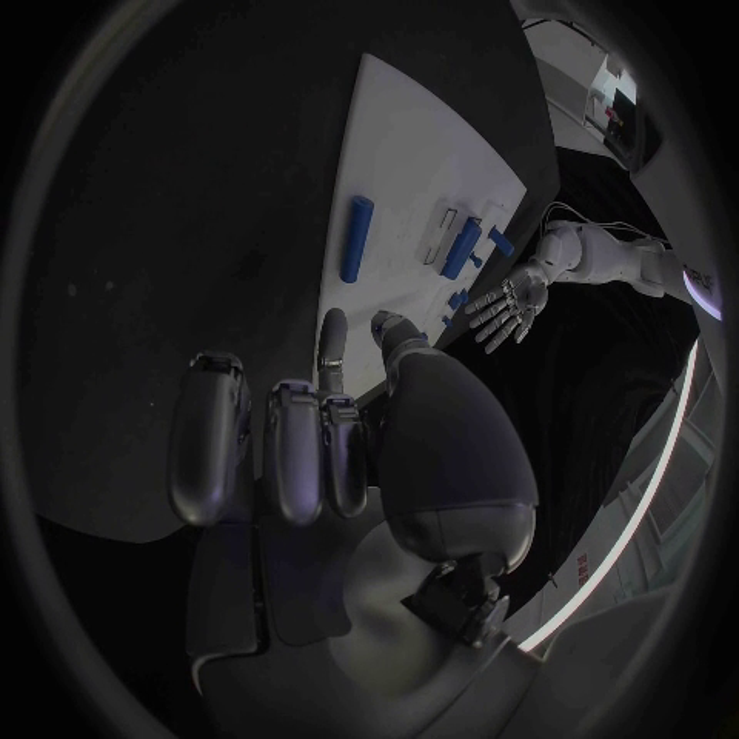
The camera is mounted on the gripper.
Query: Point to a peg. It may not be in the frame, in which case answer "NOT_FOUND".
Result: (356, 239)
